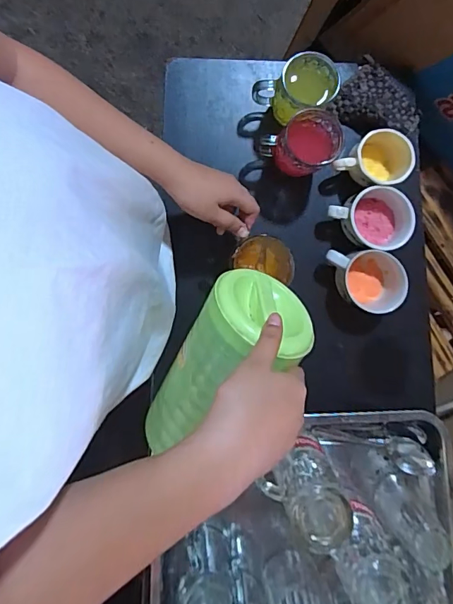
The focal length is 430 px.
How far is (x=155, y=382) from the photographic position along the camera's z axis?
0.549m

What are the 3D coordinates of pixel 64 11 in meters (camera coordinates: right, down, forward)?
(-0.515, -0.907, 1.122)

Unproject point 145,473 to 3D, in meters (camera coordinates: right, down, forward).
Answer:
(-0.057, 0.105, 0.349)

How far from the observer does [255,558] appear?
701mm

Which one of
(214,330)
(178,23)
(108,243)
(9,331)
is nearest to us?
(9,331)

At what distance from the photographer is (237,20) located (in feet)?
3.800

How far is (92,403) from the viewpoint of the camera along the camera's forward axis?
314 mm

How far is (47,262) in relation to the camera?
0.836 feet

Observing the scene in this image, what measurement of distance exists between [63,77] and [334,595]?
695 millimetres

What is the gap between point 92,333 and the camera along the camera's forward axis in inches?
12.09

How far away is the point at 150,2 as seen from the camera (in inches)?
45.62

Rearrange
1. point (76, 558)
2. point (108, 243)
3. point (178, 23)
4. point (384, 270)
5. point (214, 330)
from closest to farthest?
point (108, 243) → point (76, 558) → point (214, 330) → point (384, 270) → point (178, 23)

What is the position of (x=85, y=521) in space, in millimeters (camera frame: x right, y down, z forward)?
(-96, 134, 351)

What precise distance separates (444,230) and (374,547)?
0.468m

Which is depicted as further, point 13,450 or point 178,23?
point 178,23

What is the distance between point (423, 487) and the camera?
2.247 feet

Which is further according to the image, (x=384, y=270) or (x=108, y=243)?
(x=384, y=270)

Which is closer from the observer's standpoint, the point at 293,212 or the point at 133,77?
the point at 293,212

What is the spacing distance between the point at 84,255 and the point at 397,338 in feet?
1.647

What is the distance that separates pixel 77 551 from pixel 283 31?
4.256 feet

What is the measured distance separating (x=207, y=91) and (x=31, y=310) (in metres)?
0.470

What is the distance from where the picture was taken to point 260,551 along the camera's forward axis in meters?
0.704

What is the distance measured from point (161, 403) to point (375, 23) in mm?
614
